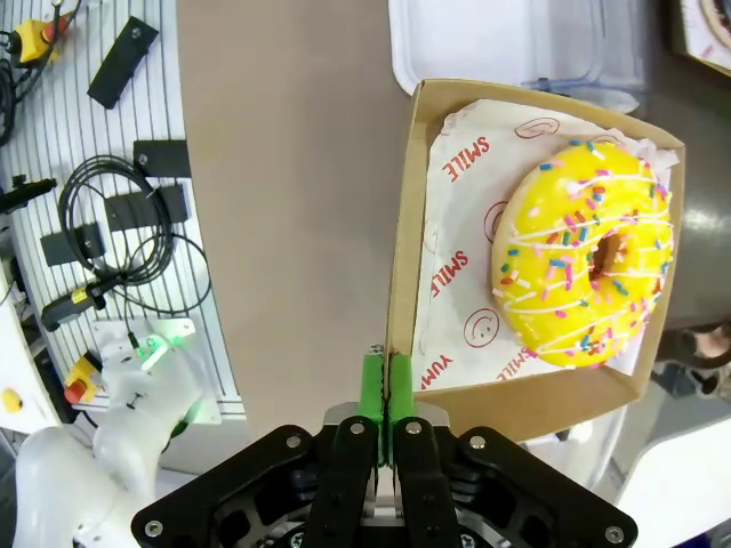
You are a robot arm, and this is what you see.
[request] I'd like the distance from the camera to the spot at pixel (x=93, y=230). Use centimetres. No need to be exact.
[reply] It's about 62 cm away.
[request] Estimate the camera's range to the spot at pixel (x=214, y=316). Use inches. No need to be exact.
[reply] The camera is 27 in from the spot at pixel (x=214, y=316).
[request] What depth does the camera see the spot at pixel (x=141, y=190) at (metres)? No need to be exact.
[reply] About 0.59 m from the camera.
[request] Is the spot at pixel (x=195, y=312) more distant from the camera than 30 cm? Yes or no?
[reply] yes
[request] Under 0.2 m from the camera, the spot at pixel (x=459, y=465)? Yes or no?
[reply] yes
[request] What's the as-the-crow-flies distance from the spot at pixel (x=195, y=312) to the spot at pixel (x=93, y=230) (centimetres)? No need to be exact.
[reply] Looks like 24 cm.
